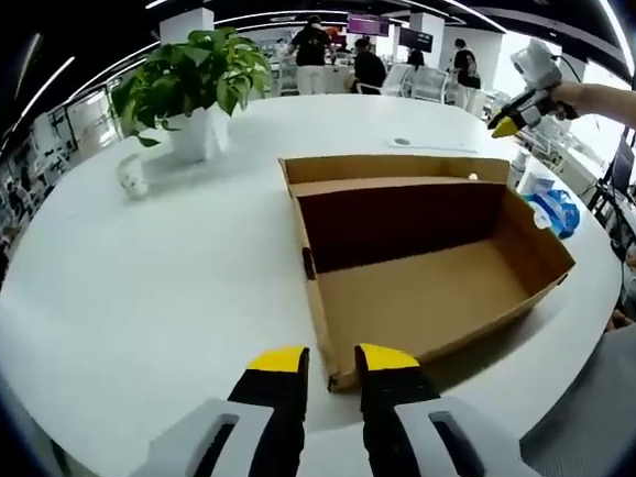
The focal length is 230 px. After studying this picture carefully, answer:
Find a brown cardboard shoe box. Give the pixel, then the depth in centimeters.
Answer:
[426,295], 22.8 centimeters

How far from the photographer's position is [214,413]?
0.05 meters

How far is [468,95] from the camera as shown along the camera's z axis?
260.3 centimetres

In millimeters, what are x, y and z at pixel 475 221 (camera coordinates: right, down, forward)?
(219, -25, 270)

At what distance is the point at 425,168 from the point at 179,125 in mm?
482

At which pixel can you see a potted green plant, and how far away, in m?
(194, 88), 0.316 m

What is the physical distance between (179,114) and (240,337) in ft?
1.35

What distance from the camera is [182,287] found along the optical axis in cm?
24.3

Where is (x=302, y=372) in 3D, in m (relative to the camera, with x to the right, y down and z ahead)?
(-0.007, 0.055, 0.085)

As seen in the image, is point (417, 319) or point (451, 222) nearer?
point (417, 319)

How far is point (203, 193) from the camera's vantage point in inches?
14.68

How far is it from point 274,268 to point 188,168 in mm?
361

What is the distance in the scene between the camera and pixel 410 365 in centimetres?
8.1

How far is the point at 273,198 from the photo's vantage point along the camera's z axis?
35.3 cm

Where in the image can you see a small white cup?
(132, 178)

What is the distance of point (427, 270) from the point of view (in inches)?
9.85

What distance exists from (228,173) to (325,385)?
395 millimetres

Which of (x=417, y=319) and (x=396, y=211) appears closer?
(x=417, y=319)

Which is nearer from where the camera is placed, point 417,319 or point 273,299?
point 417,319

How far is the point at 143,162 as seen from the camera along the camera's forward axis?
52.3 cm
